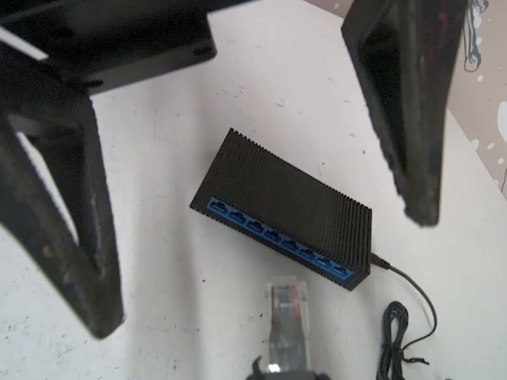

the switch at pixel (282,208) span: 0.140 metres
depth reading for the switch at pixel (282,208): 0.271 metres
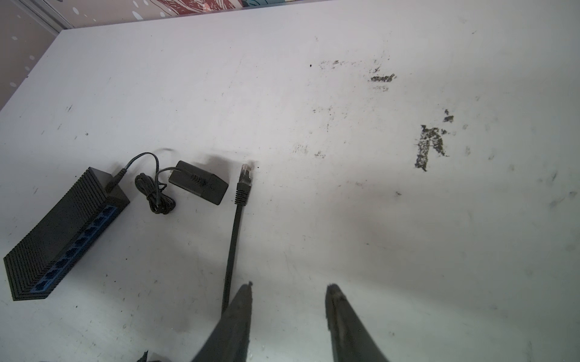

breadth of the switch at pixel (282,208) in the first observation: 0.067 metres
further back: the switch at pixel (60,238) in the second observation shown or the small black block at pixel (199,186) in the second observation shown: the switch
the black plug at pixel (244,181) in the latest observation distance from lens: 0.221 metres
